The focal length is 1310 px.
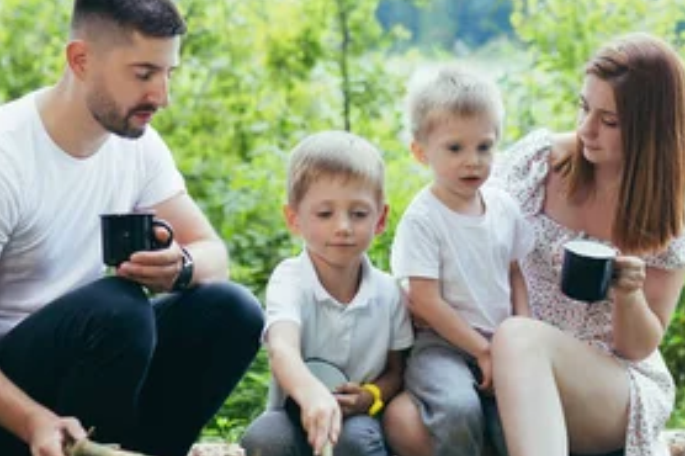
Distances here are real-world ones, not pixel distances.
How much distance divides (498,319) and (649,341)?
0.38m

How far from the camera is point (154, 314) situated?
3.09 metres

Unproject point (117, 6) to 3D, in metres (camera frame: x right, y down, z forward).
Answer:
(-0.50, -0.50, 3.01)

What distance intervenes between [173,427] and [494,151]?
1020 mm

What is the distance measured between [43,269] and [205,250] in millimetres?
397

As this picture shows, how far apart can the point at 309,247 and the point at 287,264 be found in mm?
70

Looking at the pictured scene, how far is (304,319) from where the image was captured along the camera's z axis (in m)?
3.14

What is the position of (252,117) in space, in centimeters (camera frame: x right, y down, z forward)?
(-42, -52, 626)

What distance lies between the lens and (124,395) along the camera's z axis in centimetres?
297

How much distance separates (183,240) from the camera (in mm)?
3390

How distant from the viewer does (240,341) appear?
10.4 ft

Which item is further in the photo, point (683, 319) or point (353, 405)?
point (683, 319)

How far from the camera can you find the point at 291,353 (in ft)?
9.82

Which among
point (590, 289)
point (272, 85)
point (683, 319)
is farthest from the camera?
point (272, 85)

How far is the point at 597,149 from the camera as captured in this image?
3.11 meters

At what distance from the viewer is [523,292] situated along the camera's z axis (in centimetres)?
323

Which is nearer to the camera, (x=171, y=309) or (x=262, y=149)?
(x=171, y=309)

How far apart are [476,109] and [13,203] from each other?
42.0 inches

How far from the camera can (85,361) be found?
2.93 meters

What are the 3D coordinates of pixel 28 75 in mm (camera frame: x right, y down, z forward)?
(-1497, -733, 6464)

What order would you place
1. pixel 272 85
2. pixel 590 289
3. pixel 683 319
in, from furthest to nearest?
pixel 272 85 → pixel 683 319 → pixel 590 289

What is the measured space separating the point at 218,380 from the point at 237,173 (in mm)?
2634

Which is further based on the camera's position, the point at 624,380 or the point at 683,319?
the point at 683,319
